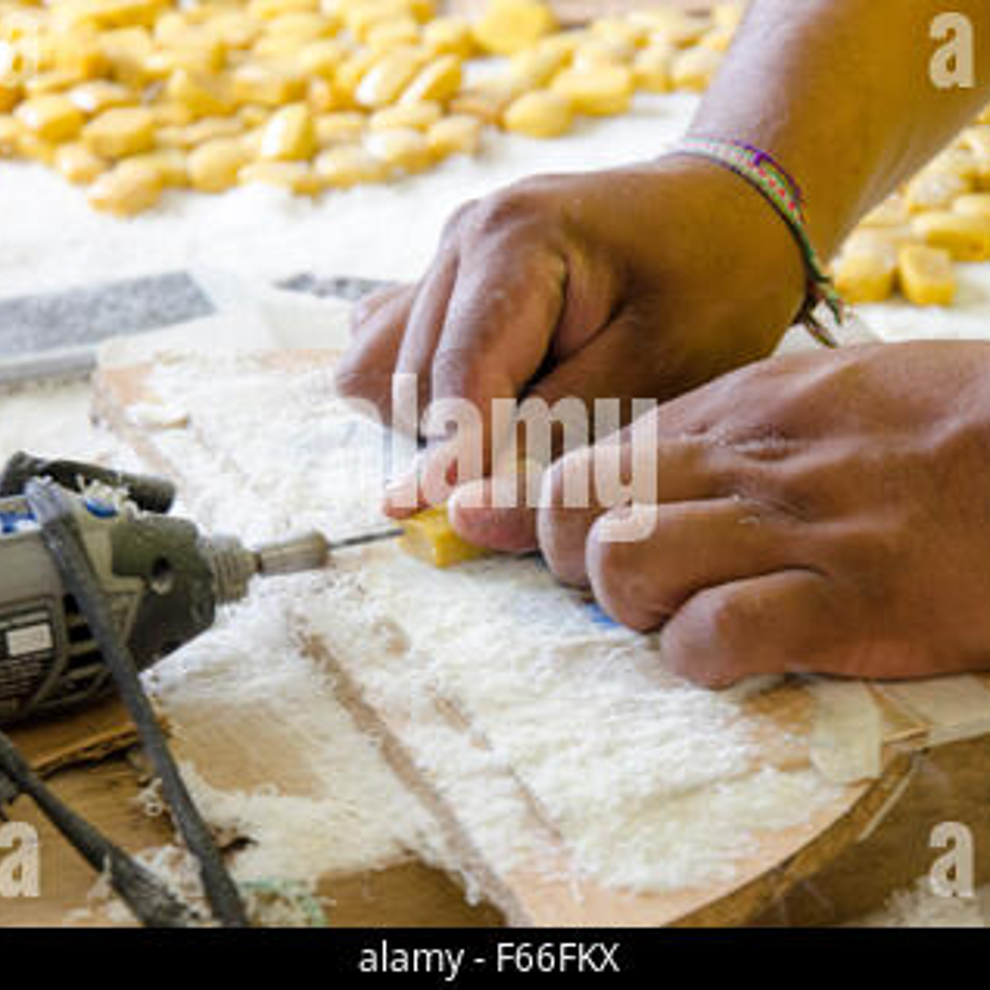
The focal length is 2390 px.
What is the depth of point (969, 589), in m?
0.509
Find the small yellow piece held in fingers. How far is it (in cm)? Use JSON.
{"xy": [437, 540], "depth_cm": 56.6}
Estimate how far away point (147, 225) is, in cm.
91.2
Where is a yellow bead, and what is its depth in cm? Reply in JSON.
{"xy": [960, 235], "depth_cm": 84.1}
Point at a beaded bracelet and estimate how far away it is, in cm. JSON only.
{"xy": [786, 210], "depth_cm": 62.6}
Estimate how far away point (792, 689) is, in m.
0.518
